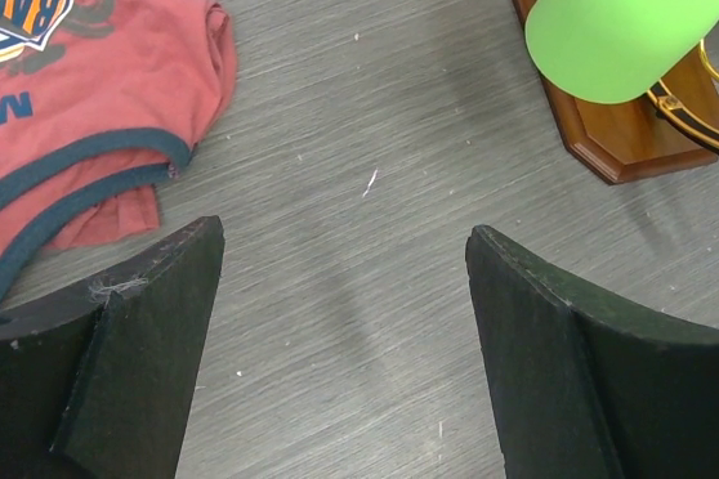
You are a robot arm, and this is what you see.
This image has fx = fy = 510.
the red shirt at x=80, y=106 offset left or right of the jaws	18.7cm to the left.
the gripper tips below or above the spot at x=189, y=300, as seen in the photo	Above.
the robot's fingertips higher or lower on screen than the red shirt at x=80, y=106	Lower.
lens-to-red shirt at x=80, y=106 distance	34.9cm.
